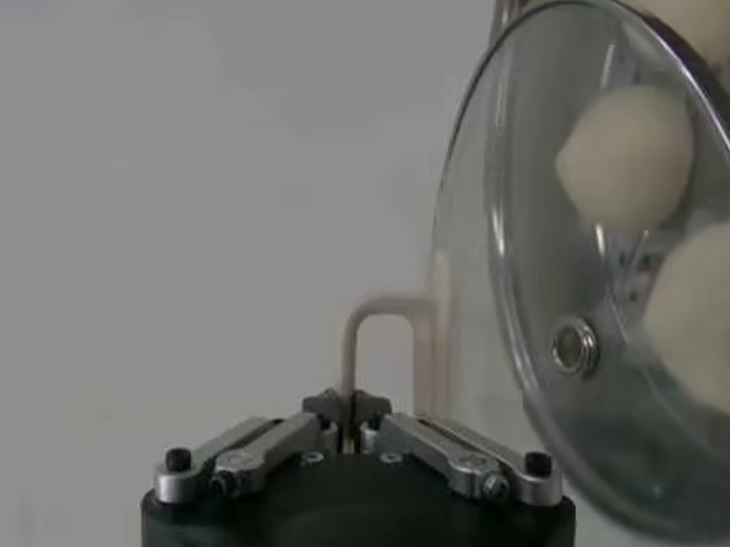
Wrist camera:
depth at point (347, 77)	55.6 cm
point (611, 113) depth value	29.2 cm
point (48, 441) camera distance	50.7 cm
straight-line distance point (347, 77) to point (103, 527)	50.7 cm
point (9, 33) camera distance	53.4 cm
